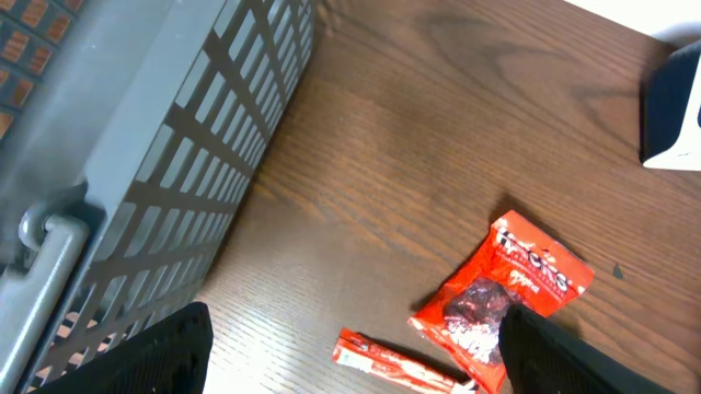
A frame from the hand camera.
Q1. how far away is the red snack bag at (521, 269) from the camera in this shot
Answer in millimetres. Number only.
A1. 348

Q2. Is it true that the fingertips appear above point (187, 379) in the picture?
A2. yes

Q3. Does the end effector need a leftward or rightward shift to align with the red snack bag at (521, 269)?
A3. right

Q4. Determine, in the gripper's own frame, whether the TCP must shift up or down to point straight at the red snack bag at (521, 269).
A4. down

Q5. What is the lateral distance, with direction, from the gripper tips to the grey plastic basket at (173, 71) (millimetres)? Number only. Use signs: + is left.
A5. +61

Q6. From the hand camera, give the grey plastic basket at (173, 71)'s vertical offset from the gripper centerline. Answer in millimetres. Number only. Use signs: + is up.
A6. +58

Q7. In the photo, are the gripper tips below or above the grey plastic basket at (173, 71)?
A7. below

